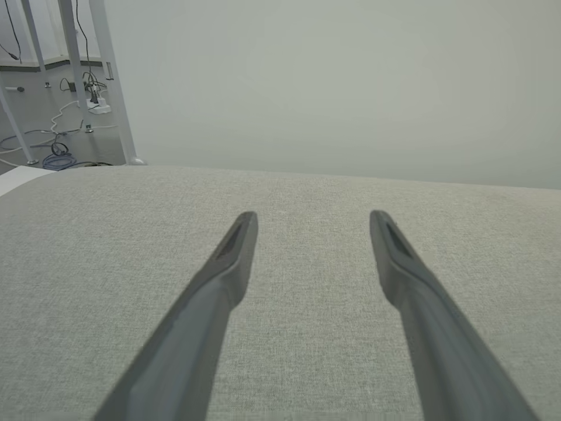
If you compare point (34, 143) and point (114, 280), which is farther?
point (34, 143)

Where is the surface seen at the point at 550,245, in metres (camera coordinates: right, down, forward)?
(0.325, 0.043, 0.313)

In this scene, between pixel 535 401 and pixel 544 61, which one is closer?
pixel 535 401

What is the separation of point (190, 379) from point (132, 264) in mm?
240

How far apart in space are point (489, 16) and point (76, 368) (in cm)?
76.4

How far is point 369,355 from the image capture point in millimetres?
205

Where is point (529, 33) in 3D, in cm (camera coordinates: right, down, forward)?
(48.5, -34.6, 49.1)

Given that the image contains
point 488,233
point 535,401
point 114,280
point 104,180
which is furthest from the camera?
point 104,180

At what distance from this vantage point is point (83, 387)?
0.615ft

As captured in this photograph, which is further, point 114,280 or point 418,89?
point 418,89

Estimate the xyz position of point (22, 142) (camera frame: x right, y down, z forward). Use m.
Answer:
(-1.025, -0.269, 1.153)

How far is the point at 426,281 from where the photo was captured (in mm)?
72

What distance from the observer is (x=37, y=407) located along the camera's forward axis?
0.581 feet

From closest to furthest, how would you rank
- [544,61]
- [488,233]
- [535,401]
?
1. [535,401]
2. [488,233]
3. [544,61]

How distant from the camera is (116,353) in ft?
0.671

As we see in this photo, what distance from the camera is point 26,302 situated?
9.27 inches

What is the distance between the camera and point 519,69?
1.741 feet

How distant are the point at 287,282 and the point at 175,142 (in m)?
0.547

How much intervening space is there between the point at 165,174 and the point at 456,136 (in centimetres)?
62.3

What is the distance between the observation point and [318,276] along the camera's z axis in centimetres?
26.1

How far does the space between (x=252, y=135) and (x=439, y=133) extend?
0.433 meters

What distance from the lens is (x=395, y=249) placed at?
0.273 ft

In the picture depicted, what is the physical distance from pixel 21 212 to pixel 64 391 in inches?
9.95
